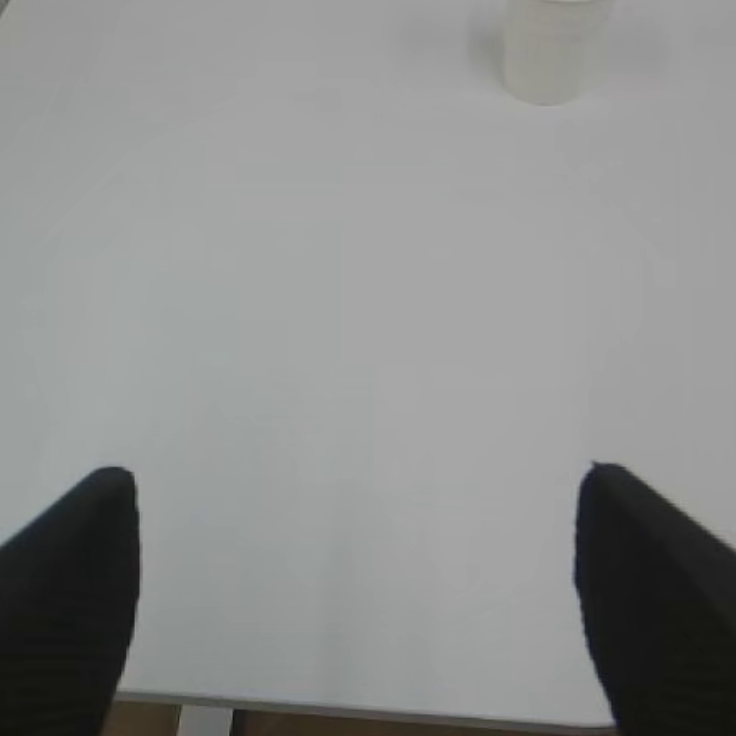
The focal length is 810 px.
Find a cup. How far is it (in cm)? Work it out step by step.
Position in the image: (564, 19)
Opposite edges: (504, 19), (608, 24)
Apparent size = √((608 − 504)² + (24 − 19)²) = 104 px
Physical size ≈ 6.3 cm
Distance = focal length × physical size ÷ apparent size = 810 × 6.3 ÷ 104 = 49.1 cm
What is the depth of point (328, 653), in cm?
32.9
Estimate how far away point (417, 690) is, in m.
0.320
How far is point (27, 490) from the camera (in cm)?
37.5
